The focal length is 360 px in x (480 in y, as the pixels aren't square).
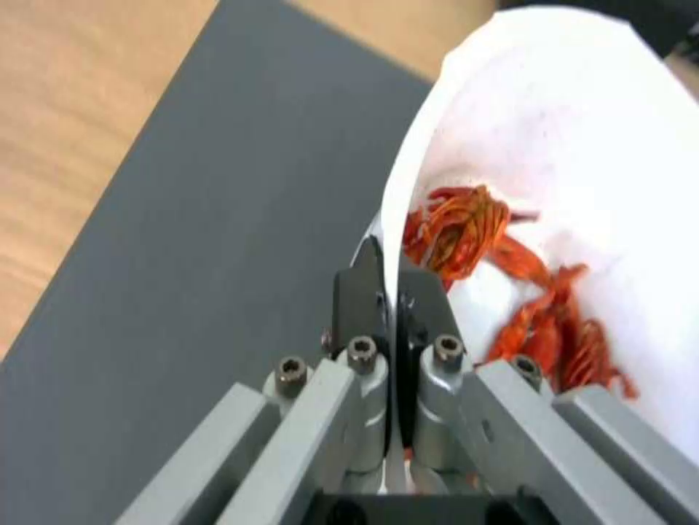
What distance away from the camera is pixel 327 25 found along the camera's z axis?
0.39 metres

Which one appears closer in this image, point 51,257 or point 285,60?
point 51,257

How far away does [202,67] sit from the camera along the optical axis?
1.068 feet

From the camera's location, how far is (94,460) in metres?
0.21

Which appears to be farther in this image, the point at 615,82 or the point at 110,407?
the point at 110,407

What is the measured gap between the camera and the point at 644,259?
0.19 meters

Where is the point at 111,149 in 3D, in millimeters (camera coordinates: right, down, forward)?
(-186, -67, 277)

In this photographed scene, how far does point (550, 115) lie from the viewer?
0.18 metres

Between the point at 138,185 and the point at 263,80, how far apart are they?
135mm

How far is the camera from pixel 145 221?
0.870 ft

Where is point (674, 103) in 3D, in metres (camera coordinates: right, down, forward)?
(0.152, -0.056, 0.164)

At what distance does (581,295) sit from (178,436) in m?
0.26

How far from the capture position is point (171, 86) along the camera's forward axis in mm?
310

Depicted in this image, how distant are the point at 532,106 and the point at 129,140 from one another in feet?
0.95

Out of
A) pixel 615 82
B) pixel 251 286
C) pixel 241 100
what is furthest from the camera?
pixel 241 100

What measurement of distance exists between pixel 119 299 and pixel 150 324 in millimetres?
25

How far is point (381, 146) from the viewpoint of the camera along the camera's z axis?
34.9cm

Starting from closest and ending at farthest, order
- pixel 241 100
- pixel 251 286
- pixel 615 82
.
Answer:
pixel 615 82 → pixel 251 286 → pixel 241 100

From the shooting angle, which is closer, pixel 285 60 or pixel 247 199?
pixel 247 199

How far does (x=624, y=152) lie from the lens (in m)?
0.18

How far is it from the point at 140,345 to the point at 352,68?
0.28 metres

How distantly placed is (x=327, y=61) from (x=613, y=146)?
27.0cm

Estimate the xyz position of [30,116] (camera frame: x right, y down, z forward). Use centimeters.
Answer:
(-24.2, -8.4, 26.9)
